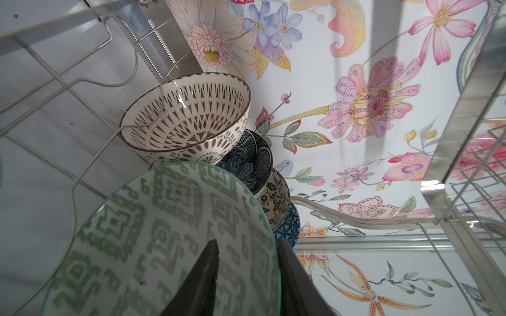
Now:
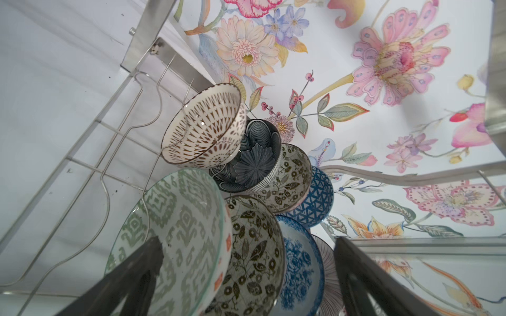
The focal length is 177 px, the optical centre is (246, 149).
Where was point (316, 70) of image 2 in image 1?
[295, 94]
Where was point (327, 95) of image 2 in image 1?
[299, 121]
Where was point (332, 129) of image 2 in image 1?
[294, 152]
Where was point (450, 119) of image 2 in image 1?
[389, 160]
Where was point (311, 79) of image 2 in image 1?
[287, 101]
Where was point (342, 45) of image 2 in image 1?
[329, 75]
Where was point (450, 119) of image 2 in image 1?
[388, 160]
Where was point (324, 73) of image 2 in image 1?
[302, 98]
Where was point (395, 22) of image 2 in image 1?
[384, 69]
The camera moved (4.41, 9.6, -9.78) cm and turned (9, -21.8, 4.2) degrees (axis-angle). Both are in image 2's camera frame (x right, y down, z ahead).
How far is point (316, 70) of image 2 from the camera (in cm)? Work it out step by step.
In image 1: (295, 94)
Lens distortion: small, but non-square pixels can throw off triangulation
Estimated depth: about 36.1 cm
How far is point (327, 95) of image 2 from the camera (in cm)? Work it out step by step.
In image 1: (299, 121)
Lens distortion: small
Corrected for the turn = (299, 121) rotated by (-9, 21.8, -4.2) degrees = (383, 139)
Parallax in x = 383 - 327 = 56 px
Pixels from centre = 383 - 246 = 137 px
Depth = (focal length * move right - pixels from centre * move ahead) / parallax = (177 * 4.41 - 137 * (-9.78)) / 56 = (780.57 - (-1339.86)) / 56 = 2120.43 / 56 = 37.9 cm
